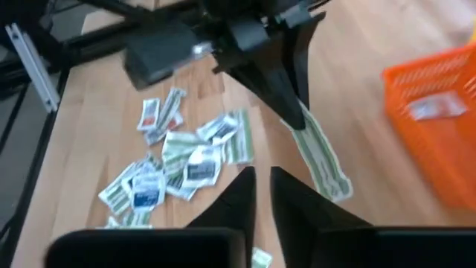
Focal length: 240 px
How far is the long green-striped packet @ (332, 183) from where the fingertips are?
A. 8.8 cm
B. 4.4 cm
A
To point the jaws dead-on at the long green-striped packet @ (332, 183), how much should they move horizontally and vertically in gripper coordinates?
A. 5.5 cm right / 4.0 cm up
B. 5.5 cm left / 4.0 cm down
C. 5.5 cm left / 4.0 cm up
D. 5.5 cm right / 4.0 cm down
D
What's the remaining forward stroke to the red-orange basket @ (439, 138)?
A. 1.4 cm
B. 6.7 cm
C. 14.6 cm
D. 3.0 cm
C
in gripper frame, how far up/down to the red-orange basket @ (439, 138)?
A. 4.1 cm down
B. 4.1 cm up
A
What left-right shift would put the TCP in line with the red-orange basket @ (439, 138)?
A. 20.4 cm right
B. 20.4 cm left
A
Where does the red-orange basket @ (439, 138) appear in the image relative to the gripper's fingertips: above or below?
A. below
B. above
B
